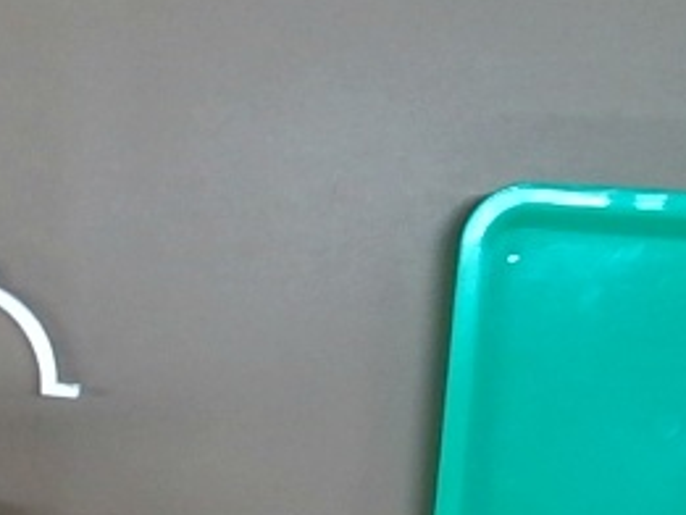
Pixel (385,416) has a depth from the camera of 61 cm.
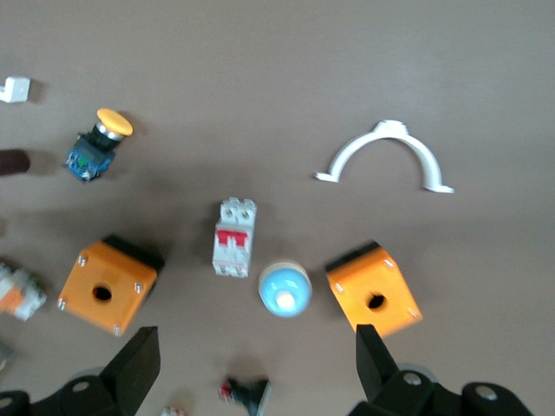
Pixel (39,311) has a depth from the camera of 44 cm.
